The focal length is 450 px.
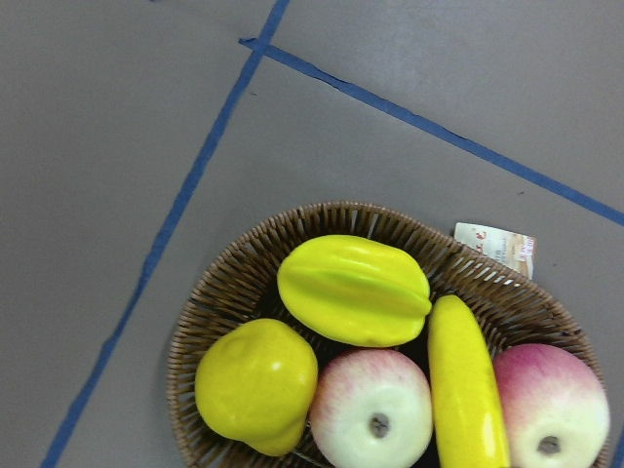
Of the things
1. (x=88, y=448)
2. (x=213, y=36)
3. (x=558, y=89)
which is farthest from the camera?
(x=558, y=89)

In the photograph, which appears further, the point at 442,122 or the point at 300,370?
the point at 442,122

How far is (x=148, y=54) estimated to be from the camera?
351 mm

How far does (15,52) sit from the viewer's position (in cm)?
34.0

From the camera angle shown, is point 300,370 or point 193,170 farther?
point 193,170

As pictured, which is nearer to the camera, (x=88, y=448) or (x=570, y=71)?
(x=88, y=448)

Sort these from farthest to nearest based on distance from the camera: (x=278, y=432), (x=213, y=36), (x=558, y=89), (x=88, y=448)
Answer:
(x=558, y=89) → (x=213, y=36) → (x=88, y=448) → (x=278, y=432)

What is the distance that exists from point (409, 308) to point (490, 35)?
0.820 feet

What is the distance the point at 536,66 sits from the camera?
38.3 centimetres

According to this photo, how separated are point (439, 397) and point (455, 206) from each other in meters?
0.156

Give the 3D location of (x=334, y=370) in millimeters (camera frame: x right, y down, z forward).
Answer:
(14, 89, 290)

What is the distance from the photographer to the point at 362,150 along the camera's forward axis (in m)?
0.362

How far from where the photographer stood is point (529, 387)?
28.1 cm

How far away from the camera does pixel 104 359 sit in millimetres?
330

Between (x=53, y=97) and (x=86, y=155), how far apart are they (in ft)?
0.167

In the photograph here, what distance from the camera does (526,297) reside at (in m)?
0.331

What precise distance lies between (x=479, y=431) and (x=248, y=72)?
0.299 metres

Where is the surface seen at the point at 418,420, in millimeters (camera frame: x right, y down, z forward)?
(63, 113, 271)

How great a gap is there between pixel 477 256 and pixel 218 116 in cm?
22.0

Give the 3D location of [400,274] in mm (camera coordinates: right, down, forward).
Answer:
(57, 27, 293)

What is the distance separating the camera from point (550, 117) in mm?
381

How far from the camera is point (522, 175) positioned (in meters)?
0.374

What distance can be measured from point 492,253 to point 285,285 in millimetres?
172
